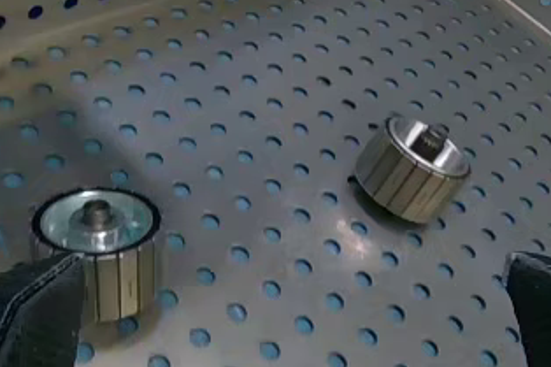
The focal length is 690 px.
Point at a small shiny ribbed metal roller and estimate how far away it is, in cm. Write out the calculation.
Location: (409, 167)
Edge pixels: (382, 207), (442, 126)
Apparent size = √((442 − 382)² + (207 − 126)²) = 101 px
Real size ≈ 3.6 cm
Depth = focal length × real size ÷ apparent size = 690 × 3.6 ÷ 101 = 24.6 cm
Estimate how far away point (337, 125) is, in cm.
27.0
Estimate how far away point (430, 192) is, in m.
0.23
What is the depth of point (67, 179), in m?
0.22
